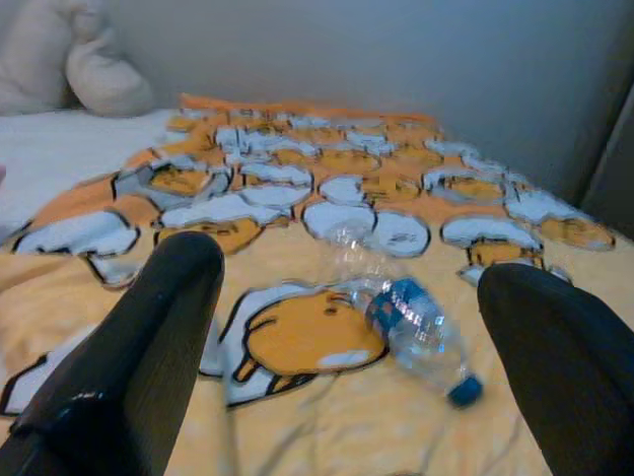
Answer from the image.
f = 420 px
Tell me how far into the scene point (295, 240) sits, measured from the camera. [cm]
55.0 centimeters
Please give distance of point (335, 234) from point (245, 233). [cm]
12.2 centimeters
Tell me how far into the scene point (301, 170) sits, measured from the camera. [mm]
808 millimeters
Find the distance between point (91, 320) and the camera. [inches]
13.6 inches
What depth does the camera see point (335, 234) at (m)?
0.571 meters
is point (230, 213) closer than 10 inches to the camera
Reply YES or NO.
NO
